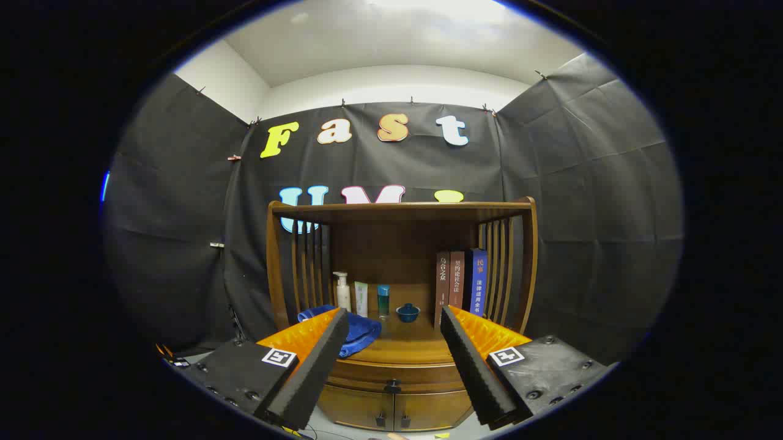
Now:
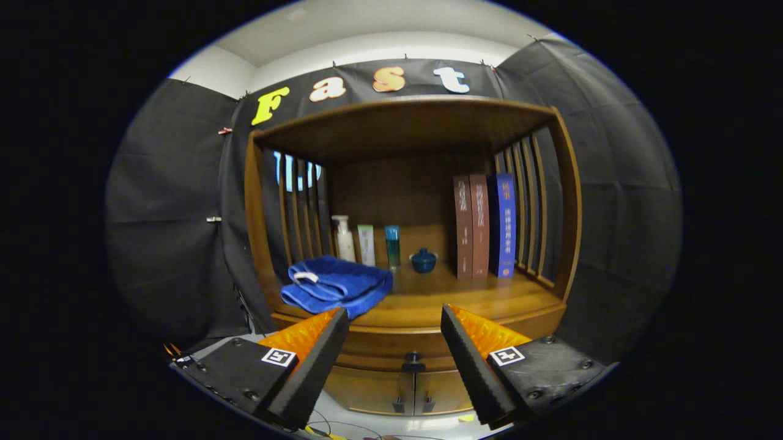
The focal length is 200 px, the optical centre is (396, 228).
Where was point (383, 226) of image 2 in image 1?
[376, 284]
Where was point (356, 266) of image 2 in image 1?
[352, 316]
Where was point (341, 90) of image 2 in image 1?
[347, 135]
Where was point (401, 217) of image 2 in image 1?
[391, 275]
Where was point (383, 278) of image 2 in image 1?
[374, 327]
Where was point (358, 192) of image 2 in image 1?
[356, 250]
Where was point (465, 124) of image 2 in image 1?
[450, 214]
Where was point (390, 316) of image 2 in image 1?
[377, 354]
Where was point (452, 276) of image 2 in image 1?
[430, 326]
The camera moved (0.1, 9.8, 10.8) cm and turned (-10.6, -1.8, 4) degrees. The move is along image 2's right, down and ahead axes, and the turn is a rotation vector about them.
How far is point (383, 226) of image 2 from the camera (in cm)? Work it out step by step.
In image 1: (376, 284)
Lens distortion: too large to triangulate
Depth by eye ≈ 61.3 cm
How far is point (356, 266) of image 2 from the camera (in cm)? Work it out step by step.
In image 1: (352, 316)
Lens distortion: too large to triangulate
Depth by eye ≈ 41.7 cm
